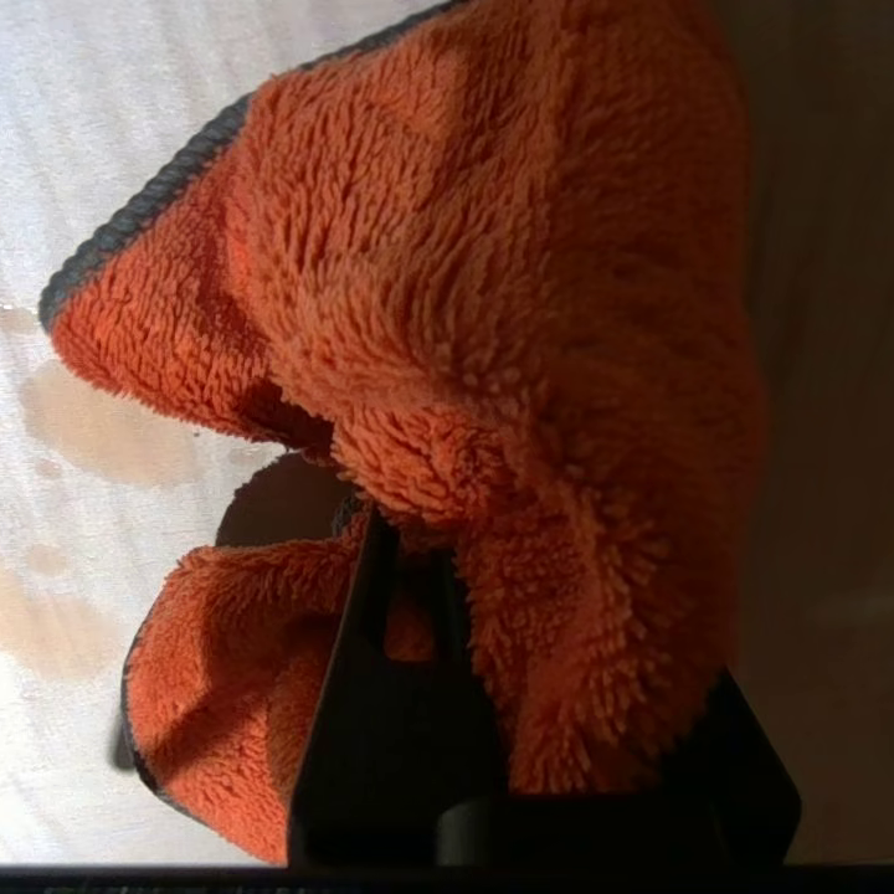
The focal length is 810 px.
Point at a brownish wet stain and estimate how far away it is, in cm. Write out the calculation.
Pixel: (113, 438)
Edge pixels: (20, 391), (195, 475)
Size in pixels = sqrt((195 - 20)**2 + (475 - 391)**2) = 194 px
True size ~ 3.4 cm
Depth = focal length * true size / size in pixels = 810 * 3.4 / 194 = 14.2 cm
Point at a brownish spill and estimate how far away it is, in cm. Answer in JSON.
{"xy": [9, 318], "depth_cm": 13.8}
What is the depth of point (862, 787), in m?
0.21
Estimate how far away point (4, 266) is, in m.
0.13
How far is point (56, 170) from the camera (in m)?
0.13
